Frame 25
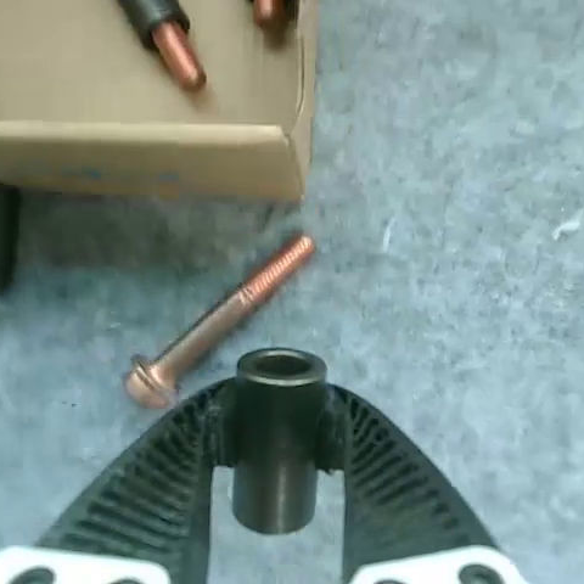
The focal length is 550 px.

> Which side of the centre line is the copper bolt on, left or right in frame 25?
Left.
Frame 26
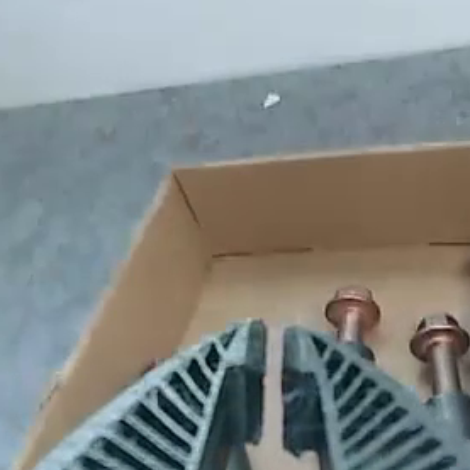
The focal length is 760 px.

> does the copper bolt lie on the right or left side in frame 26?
Right.
